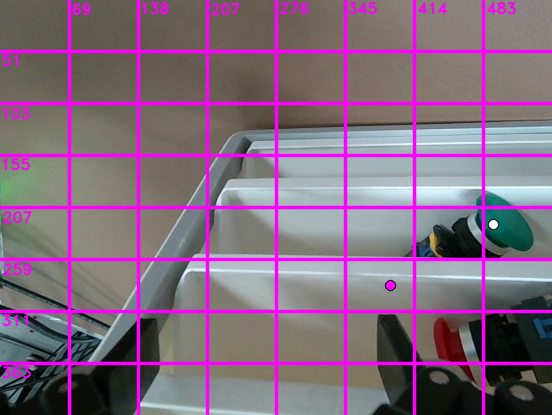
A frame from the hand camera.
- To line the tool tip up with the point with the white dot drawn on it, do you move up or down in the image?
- up
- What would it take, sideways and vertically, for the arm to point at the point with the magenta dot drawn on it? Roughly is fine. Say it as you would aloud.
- right two inches; up zero inches
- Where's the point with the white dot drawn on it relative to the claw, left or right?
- right
